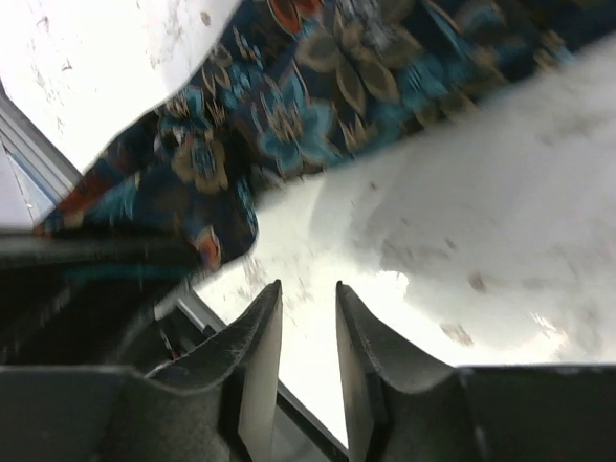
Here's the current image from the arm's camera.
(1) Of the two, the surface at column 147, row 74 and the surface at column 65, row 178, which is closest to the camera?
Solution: The surface at column 147, row 74
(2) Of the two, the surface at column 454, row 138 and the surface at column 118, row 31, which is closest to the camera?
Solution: The surface at column 454, row 138
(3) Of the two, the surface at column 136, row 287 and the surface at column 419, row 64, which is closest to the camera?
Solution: The surface at column 419, row 64
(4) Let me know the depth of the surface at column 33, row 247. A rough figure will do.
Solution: 0.11 metres
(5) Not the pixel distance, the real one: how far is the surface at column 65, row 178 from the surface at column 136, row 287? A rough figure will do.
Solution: 0.30 metres
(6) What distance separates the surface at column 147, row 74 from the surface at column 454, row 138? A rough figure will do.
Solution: 0.16 metres
